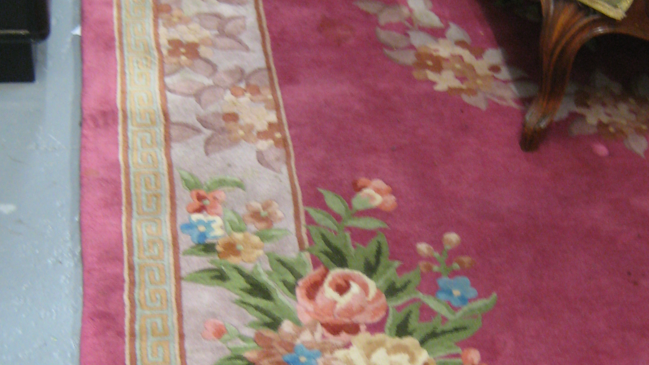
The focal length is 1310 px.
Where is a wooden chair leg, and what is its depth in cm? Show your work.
Pixel: (558, 62)
Endpoints: (526, 150), (580, 4)
Apparent span = sqrt((580 - 526)^2 + (150 - 4)^2) = 156 px
Actual span ≈ 27.0 cm
Distance from the camera = focal length * actual span / apparent span = 1310 * 27.0 / 156 = 226.7 cm
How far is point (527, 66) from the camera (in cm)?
258.3
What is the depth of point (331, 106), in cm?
242.8
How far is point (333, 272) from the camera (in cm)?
217.3
